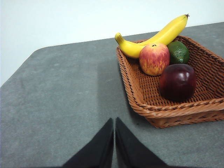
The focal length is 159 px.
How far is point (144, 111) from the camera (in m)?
0.211
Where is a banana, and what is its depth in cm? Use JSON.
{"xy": [154, 37], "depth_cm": 41.3}
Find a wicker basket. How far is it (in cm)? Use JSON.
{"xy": [164, 110], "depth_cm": 20.8}
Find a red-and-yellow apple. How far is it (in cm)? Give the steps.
Location: (154, 58)
Opposite edges: (152, 44), (157, 75)
Size in pixels = √((157 − 152)² + (75 − 44)²) = 31 px
Real size ≈ 6.9 cm
Distance from the camera = focal length × real size / size in pixels = 159 × 6.9 / 31 = 35.4 cm
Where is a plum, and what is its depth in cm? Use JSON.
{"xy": [177, 81], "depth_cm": 26.7}
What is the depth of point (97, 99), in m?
0.341
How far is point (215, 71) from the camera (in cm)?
30.6
